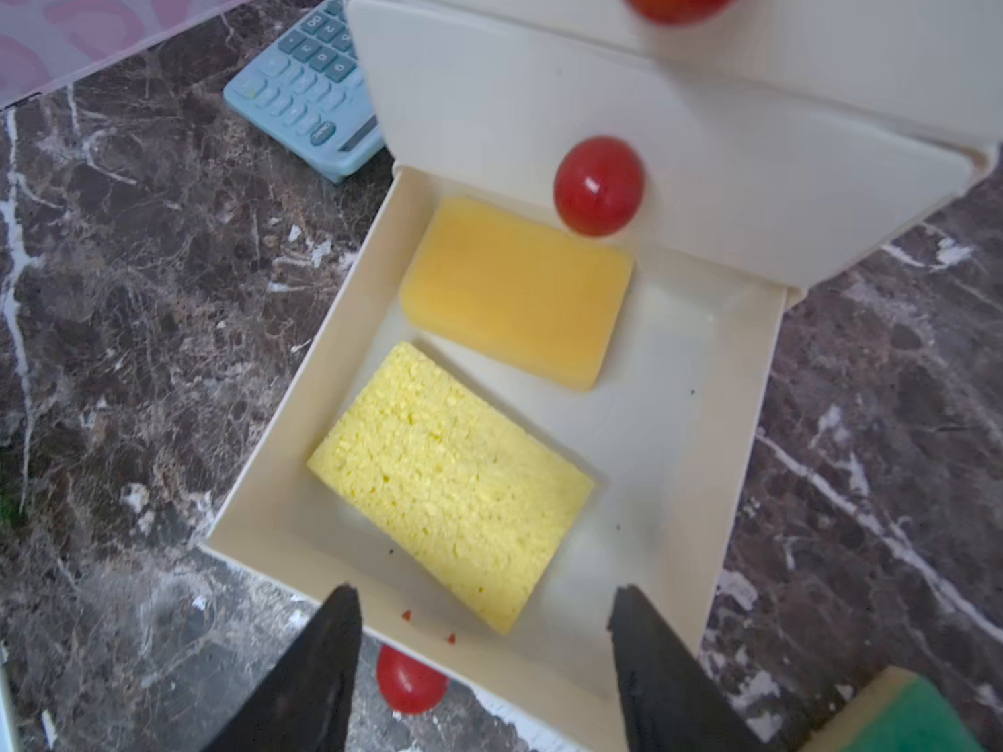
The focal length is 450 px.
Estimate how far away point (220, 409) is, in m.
0.26
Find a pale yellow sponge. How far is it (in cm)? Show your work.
Location: (462, 487)
Edge pixels: (350, 406), (550, 559)
Size in pixels = √((550 - 350)² + (559 - 406)²) = 252 px
Actual size ≈ 12.0 cm
Distance from the camera = focal length × actual size / size in pixels = 450 × 12.0 / 252 = 21.4 cm
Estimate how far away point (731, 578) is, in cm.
22.3
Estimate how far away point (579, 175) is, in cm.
14.4
